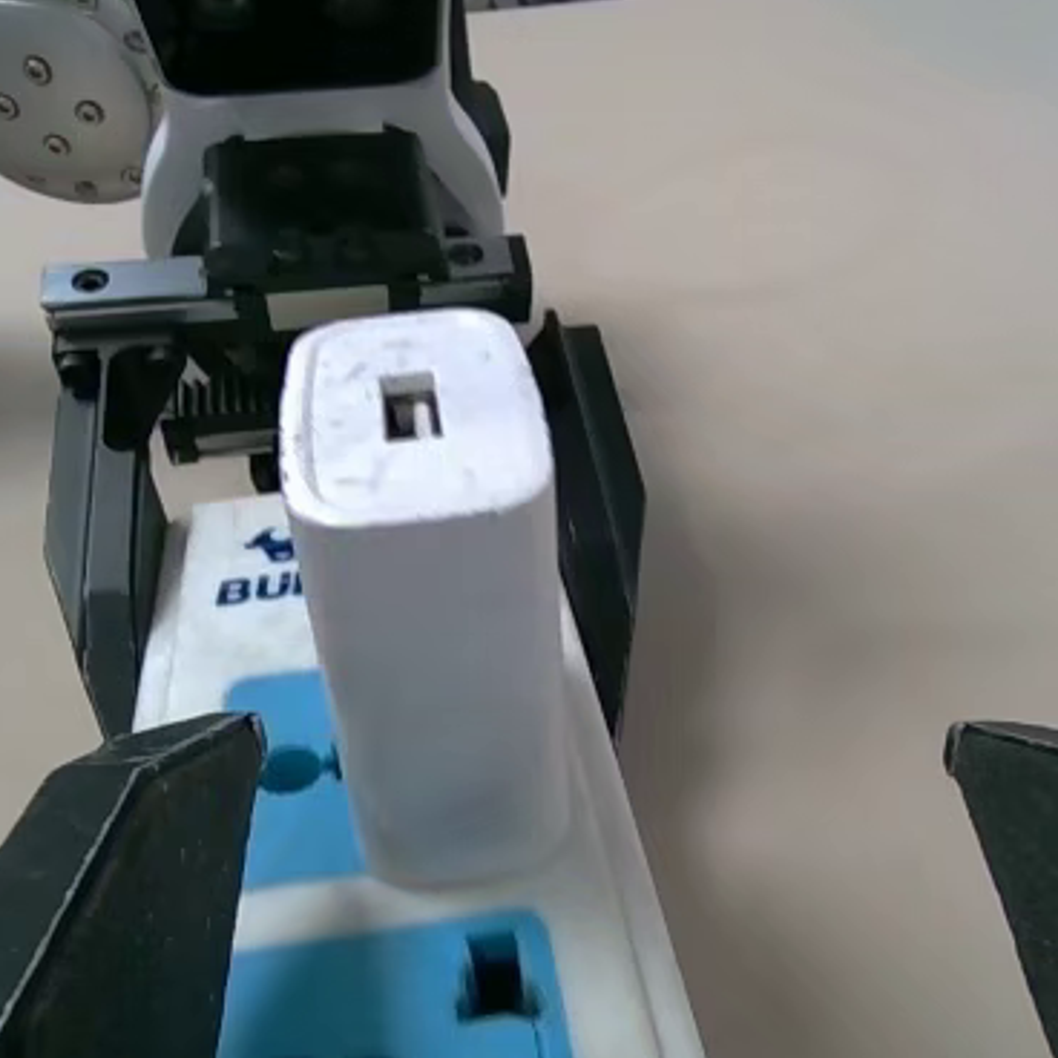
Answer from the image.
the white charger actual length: 0.058 m
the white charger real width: 0.023 m
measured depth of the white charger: 0.107 m
